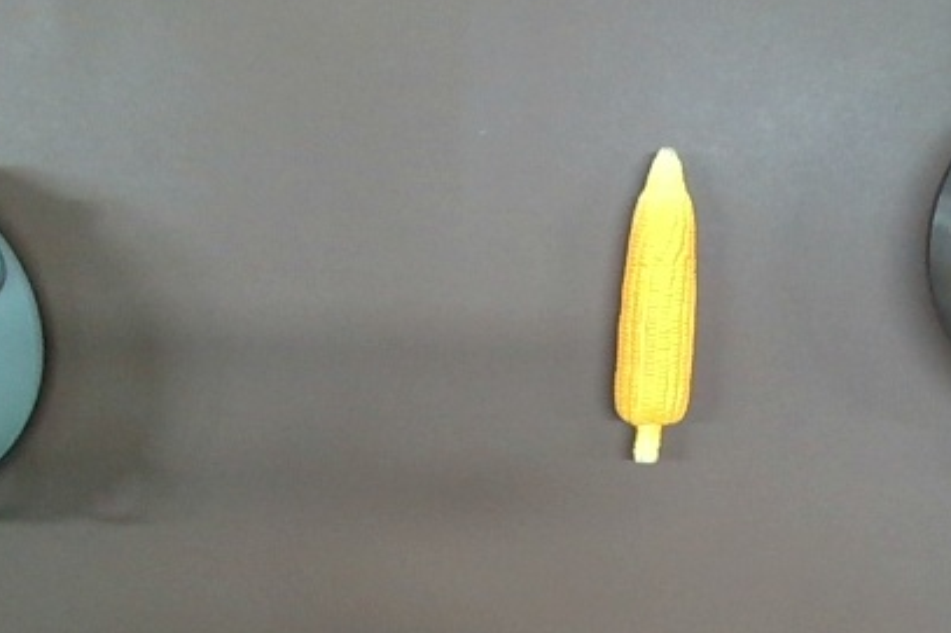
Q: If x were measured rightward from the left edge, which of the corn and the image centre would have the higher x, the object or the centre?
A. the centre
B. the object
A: B
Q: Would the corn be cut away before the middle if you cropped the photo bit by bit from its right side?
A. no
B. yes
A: B
